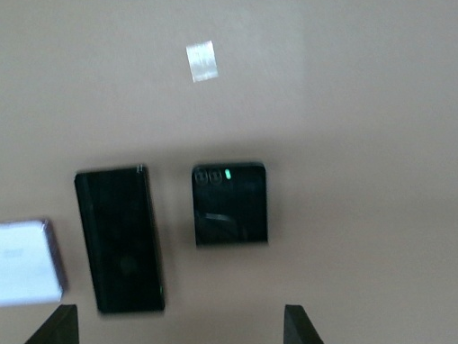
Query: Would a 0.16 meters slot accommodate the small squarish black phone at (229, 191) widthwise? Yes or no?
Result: yes
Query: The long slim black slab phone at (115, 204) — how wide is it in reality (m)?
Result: 0.073
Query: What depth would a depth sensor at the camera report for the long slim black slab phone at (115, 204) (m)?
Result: 0.340
